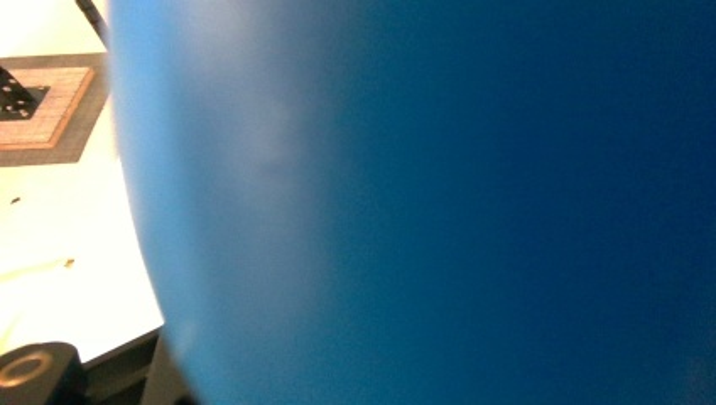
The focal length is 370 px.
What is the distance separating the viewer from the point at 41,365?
0.200 feet

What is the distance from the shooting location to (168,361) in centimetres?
6.2

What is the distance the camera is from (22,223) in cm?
31.7

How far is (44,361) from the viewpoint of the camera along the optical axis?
0.062 metres
